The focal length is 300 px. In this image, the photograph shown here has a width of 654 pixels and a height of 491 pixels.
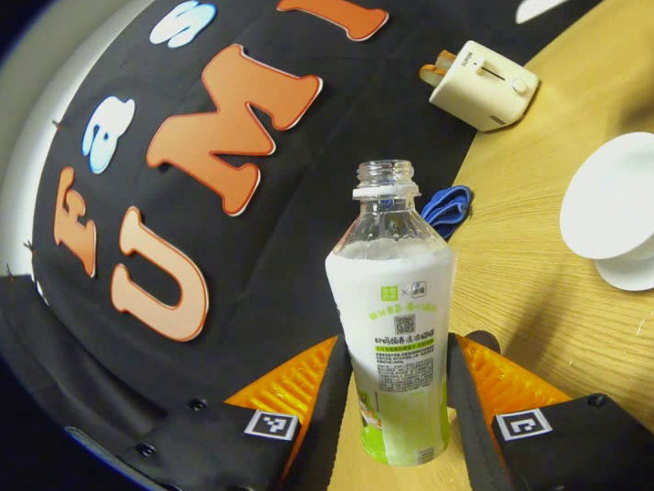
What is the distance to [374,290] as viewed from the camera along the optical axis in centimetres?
9.5

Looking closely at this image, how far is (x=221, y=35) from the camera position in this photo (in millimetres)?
480

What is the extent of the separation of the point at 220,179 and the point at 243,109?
6.34 inches

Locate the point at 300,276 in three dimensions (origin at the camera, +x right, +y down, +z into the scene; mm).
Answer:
(-52, 66, 547)

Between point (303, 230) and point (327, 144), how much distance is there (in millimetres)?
186

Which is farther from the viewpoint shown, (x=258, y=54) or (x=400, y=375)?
(x=258, y=54)

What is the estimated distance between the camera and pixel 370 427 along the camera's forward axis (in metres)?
0.118

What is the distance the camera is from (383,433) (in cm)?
11.2

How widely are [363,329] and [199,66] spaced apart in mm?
703

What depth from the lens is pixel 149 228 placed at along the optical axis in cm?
55.6

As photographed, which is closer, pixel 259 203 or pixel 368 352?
pixel 368 352

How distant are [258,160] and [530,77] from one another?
0.518 meters

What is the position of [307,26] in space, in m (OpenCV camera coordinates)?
(-0.082, -0.540, 0.471)

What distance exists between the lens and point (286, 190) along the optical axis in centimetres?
51.9

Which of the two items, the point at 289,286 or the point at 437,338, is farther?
the point at 289,286

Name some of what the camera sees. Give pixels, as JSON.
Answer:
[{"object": "teacup", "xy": [622, 194]}, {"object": "water bottle", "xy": [396, 313]}]

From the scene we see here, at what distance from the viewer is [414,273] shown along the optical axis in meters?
0.091

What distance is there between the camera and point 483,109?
36.6 cm
